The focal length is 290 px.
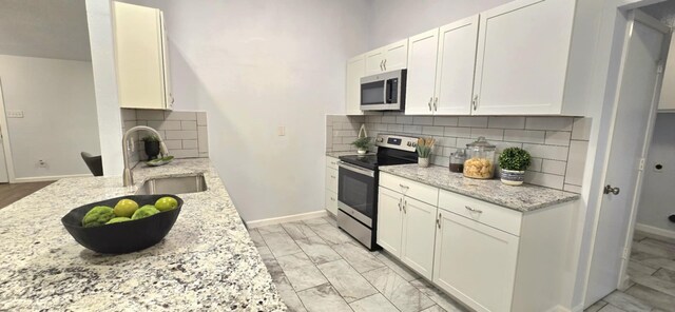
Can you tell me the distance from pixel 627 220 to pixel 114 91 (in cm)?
383

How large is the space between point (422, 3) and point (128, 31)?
2.62 meters

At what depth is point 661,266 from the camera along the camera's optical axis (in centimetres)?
265

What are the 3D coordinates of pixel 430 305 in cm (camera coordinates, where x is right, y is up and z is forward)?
(66, -105, 203)

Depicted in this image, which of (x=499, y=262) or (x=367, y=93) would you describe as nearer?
(x=499, y=262)

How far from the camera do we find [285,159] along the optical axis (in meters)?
3.45

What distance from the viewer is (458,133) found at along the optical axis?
259 centimetres

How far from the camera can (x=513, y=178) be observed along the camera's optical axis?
76.2 inches

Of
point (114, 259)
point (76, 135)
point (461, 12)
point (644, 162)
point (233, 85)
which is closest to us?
point (114, 259)

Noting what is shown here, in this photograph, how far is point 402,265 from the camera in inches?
100

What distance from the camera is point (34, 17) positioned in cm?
364

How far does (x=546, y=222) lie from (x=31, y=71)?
807 cm

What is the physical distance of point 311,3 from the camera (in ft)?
10.9

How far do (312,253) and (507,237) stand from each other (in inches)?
68.7

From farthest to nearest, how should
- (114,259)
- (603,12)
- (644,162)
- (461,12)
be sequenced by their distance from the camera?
(461,12) → (644,162) → (603,12) → (114,259)

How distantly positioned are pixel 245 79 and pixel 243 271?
8.89 ft

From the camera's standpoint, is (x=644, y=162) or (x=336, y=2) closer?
(x=644, y=162)

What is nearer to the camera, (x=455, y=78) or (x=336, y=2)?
(x=455, y=78)

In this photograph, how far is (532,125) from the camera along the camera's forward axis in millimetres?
2023

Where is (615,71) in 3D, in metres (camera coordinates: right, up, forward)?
(1.67, 0.51, 1.72)

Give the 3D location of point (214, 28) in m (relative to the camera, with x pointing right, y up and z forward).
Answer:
(-1.24, 1.29, 2.91)

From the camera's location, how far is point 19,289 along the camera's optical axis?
26.9 inches

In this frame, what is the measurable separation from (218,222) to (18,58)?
7025 mm
